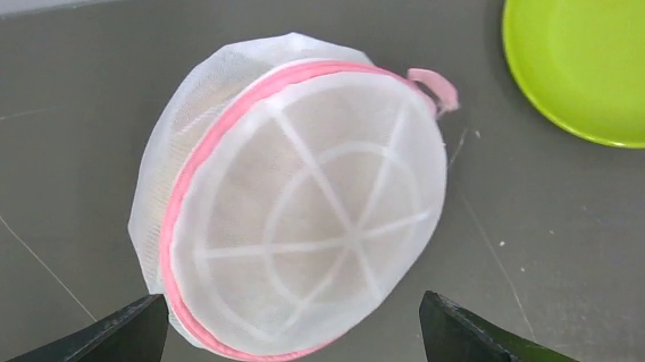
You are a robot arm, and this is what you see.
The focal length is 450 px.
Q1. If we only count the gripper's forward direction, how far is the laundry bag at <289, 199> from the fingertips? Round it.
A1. ~6 cm.

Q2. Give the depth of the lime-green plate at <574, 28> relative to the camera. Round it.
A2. ~27 cm.

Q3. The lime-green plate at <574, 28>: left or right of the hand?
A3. Right.

